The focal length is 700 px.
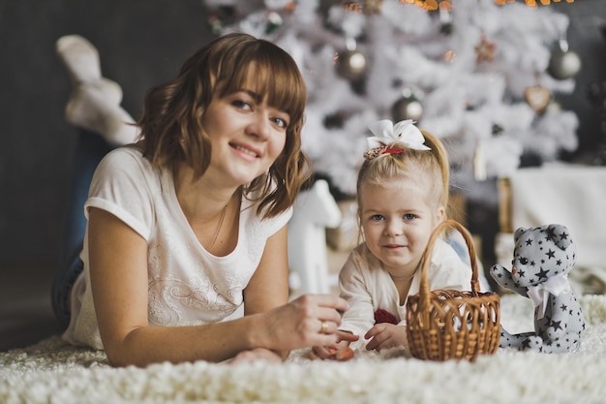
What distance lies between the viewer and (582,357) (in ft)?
3.40

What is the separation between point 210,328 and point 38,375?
0.26 m

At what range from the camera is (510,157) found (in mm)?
2670

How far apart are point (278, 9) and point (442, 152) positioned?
58.0 inches

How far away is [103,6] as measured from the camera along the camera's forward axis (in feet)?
11.6

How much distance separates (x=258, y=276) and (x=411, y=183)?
349 millimetres

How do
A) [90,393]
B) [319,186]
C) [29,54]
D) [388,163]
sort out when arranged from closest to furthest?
[90,393] < [388,163] < [319,186] < [29,54]

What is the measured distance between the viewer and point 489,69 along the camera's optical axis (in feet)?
9.14

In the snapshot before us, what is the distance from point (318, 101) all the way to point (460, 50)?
1.89ft

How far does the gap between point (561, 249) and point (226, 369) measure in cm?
60

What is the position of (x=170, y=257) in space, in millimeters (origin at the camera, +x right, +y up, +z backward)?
(-237, -99, -1257)

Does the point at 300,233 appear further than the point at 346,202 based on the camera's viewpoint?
No

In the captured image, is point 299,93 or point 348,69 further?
point 348,69

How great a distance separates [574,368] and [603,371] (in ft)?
0.15

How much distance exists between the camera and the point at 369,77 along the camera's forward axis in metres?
2.74

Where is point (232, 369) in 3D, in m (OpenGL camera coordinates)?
(-0.09, -0.22, -0.92)

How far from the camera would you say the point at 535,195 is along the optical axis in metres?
2.60

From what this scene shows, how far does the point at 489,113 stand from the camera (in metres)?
2.70

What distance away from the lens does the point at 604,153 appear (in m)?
2.79

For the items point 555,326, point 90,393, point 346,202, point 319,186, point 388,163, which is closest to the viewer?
point 90,393

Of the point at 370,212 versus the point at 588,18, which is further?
the point at 588,18

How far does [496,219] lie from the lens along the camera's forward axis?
10.7 ft

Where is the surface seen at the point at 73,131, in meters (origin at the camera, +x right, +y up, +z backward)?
(-1.18, 0.36, -3.58)
